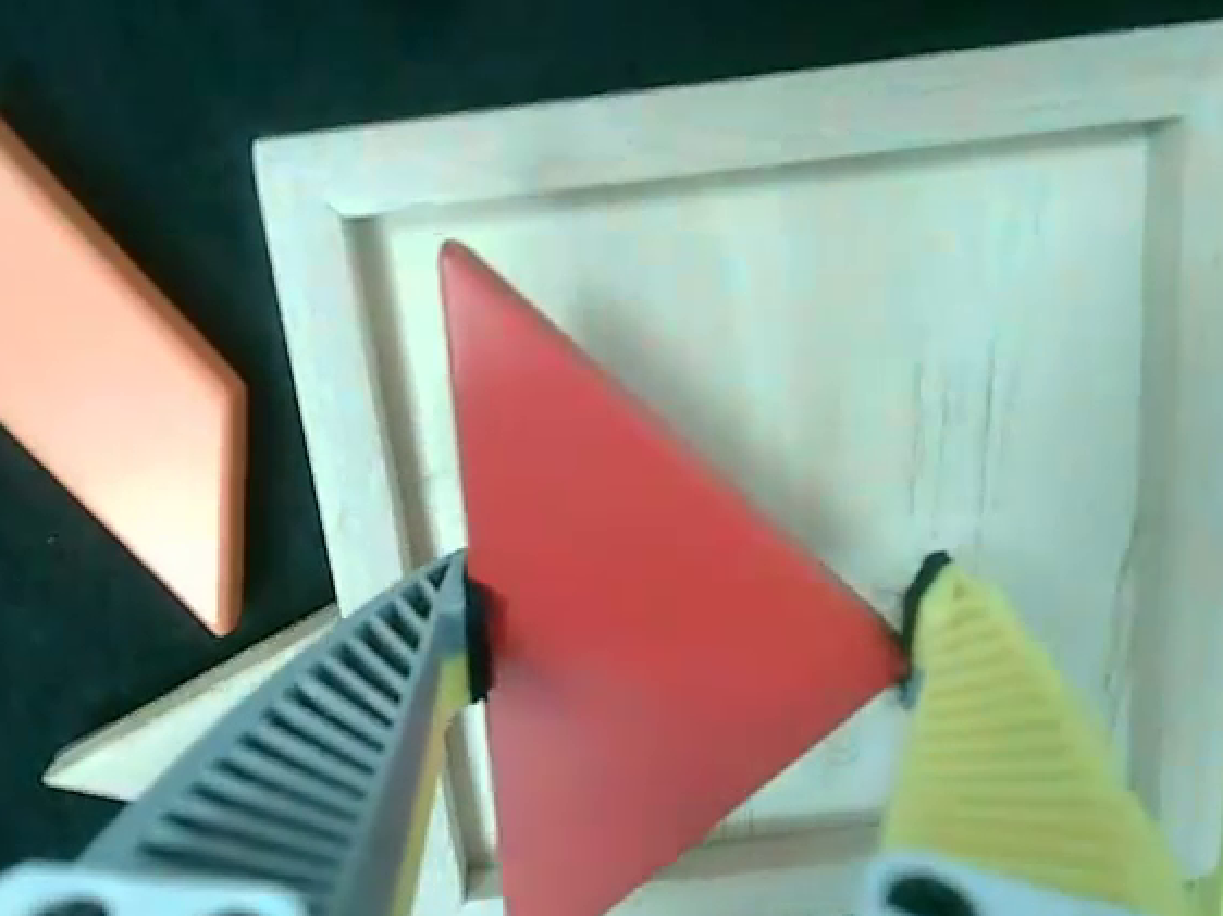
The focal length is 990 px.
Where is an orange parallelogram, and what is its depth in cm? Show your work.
Position in the image: (96, 357)
Edge pixels: (10, 431), (161, 292)
Size in pixels = sqrt((161 - 10)^2 + (431 - 292)^2) = 205 px
Physical size: about 2.8 cm
Distance from the camera = focal length * physical size / size in pixels = 990 * 2.8 / 205 = 13.5 cm
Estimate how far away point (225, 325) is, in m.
0.128
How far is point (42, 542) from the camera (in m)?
0.135
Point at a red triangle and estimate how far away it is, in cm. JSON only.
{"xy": [595, 512], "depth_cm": 11.4}
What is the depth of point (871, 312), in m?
0.127
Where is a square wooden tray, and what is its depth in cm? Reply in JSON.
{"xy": [747, 129], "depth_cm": 12.0}
